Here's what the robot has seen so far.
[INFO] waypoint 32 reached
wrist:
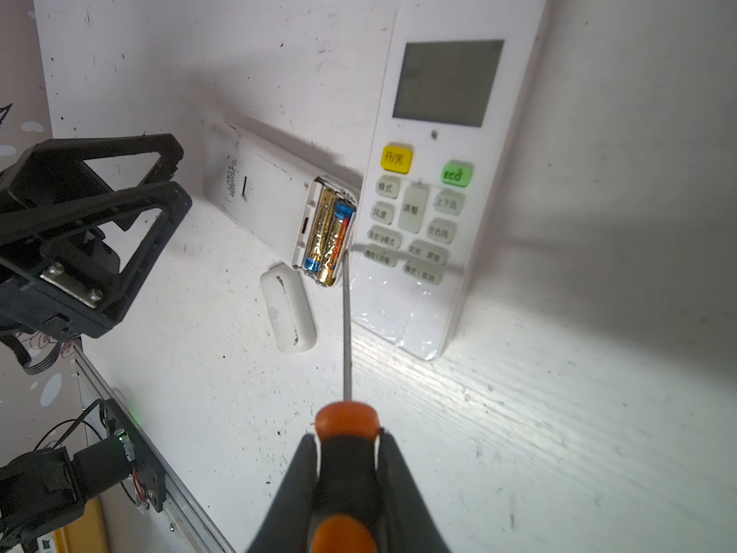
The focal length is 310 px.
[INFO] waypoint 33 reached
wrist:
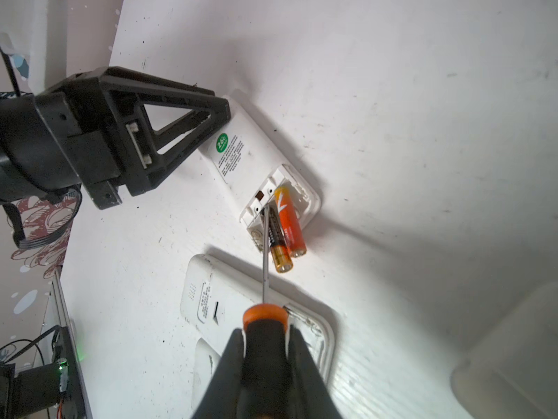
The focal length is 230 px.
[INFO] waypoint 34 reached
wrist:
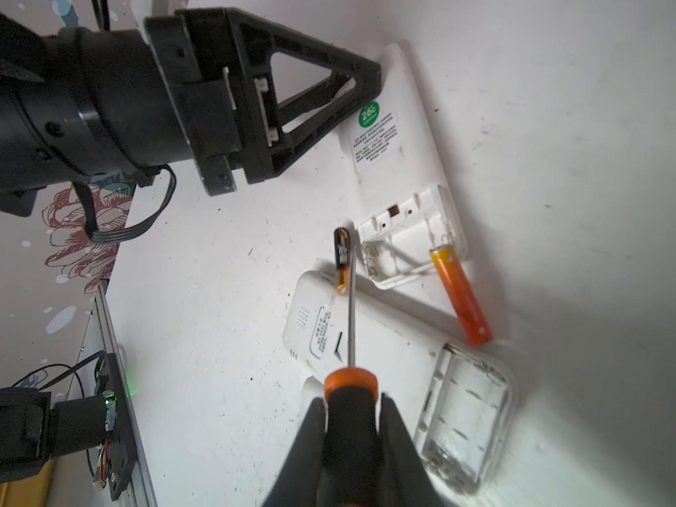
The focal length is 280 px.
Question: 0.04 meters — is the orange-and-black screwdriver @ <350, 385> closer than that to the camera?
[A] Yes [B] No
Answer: B

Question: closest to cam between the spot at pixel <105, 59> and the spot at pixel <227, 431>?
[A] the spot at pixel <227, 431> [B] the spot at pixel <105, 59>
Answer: B

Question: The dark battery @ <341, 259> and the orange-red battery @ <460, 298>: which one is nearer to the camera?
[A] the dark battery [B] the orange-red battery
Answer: B

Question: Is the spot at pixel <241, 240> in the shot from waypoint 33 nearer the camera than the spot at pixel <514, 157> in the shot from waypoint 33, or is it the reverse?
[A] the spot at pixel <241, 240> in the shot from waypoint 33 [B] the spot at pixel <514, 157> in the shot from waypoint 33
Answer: B

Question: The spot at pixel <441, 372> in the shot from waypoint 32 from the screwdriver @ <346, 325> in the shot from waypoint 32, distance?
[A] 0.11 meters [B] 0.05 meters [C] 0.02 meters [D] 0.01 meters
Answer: B

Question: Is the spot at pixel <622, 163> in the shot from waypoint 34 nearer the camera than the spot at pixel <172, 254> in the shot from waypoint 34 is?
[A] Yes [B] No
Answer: A

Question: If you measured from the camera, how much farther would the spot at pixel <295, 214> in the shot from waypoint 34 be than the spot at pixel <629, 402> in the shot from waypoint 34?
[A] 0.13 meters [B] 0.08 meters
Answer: A

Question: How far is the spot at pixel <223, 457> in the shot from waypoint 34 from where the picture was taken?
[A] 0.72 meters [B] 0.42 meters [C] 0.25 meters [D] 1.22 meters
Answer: C

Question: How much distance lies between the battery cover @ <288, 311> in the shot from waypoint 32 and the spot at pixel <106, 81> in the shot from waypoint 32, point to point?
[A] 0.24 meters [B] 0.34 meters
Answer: B

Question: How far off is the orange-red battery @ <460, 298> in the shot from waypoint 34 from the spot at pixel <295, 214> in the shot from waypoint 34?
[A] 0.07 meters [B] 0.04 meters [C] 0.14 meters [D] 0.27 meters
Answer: C

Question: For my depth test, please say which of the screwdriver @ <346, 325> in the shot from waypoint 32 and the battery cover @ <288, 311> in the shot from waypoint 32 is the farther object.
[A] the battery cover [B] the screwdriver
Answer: A

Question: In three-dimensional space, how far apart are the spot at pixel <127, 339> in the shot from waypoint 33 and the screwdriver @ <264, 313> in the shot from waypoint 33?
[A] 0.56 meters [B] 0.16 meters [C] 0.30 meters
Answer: C

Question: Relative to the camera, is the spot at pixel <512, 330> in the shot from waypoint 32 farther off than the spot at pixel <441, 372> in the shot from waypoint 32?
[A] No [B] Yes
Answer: A

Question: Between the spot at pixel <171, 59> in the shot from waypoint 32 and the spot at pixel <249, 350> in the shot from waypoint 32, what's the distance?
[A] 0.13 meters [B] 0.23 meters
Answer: B

